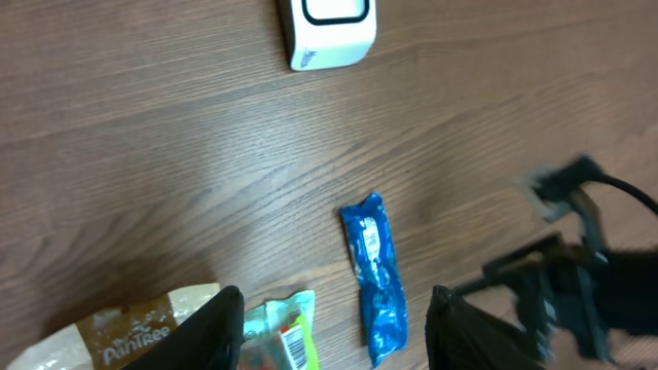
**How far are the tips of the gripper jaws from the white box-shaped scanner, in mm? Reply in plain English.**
The white box-shaped scanner is located 303 millimetres from the end effector's fingertips.

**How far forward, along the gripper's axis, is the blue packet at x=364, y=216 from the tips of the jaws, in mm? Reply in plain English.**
Looking down the gripper's axis, the fingertips are behind the blue packet by 258 millimetres.

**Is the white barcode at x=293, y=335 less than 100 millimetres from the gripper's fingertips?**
nope

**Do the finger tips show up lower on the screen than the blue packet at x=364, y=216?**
Yep.

